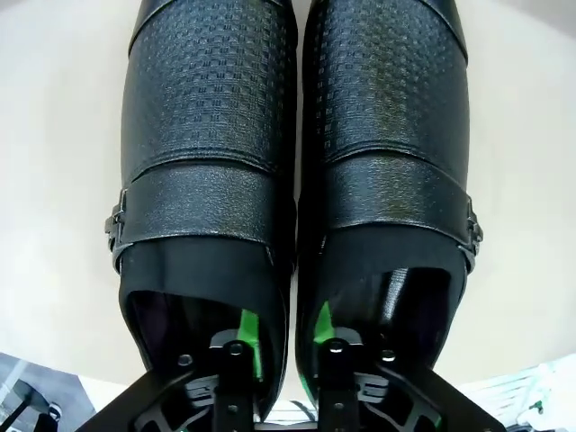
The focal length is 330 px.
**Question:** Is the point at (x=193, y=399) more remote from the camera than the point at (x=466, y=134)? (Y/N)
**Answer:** N

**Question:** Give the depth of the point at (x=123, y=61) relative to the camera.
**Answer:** approximately 15.7 centimeters

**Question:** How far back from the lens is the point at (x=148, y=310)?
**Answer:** approximately 11.6 centimeters

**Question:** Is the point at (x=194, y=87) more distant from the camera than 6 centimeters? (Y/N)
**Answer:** Y

